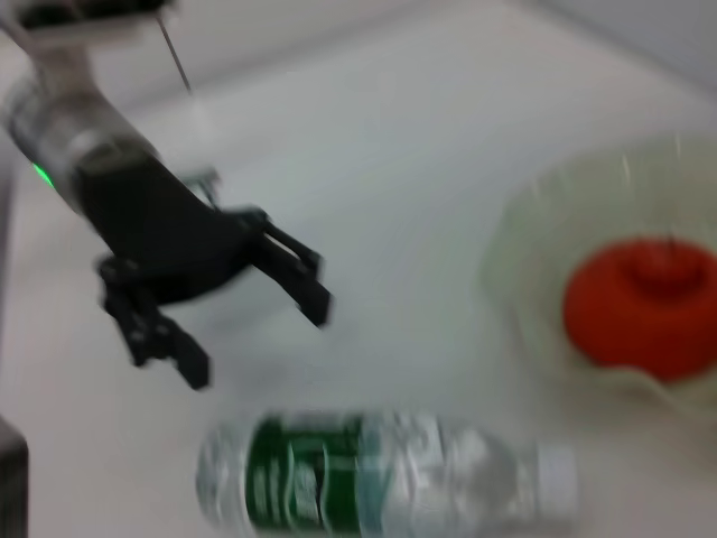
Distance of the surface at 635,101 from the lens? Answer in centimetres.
58.4 centimetres.
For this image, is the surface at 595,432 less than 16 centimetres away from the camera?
No.
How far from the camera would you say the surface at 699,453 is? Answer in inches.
13.2 inches.
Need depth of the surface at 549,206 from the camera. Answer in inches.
16.9 inches.
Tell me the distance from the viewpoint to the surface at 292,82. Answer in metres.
0.763 metres.
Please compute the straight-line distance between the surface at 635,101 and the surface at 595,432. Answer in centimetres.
34.2 centimetres.
